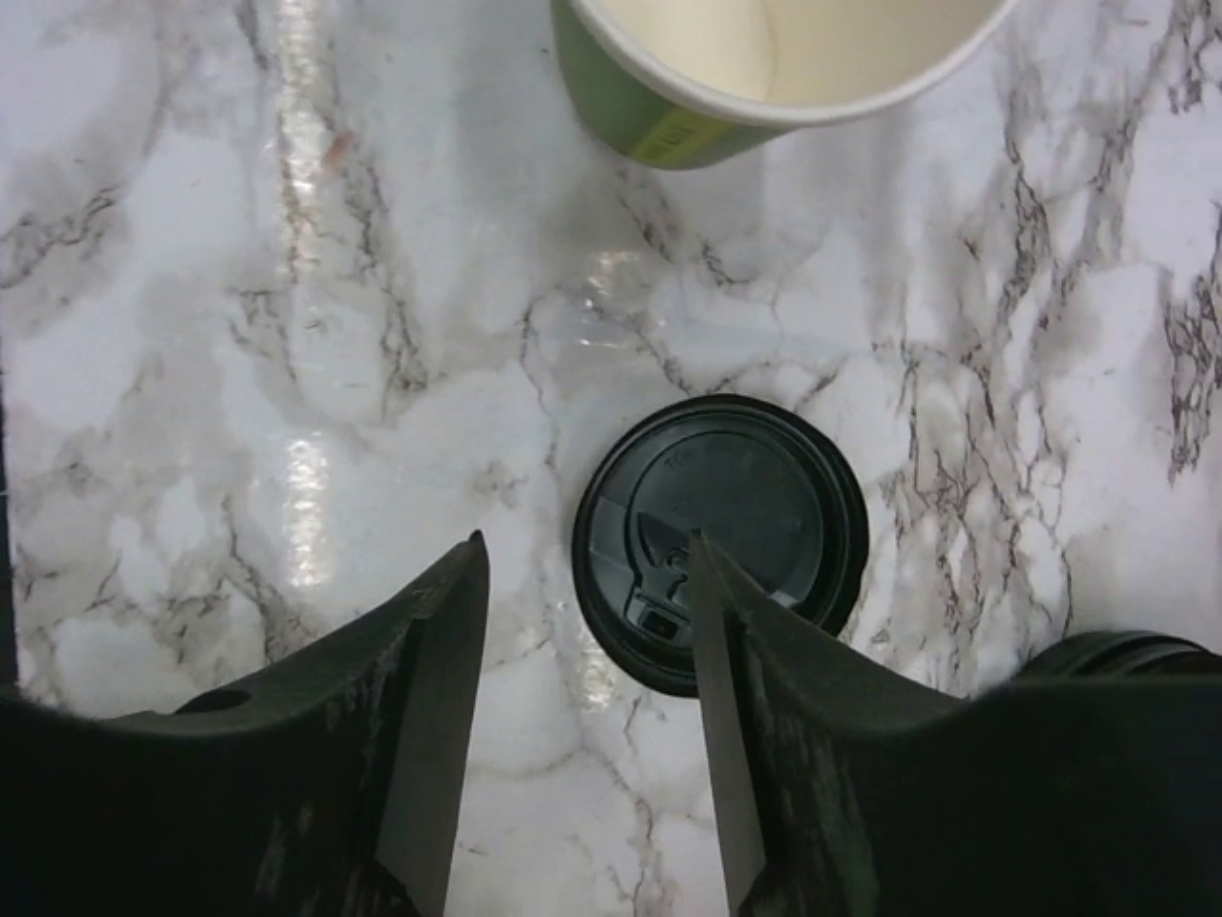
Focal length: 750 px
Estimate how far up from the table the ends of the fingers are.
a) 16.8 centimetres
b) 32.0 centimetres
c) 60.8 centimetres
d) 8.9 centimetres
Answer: d
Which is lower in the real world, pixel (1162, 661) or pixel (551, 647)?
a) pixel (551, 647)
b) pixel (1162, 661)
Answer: a
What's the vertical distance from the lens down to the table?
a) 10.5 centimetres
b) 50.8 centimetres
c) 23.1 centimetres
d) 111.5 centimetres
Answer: c
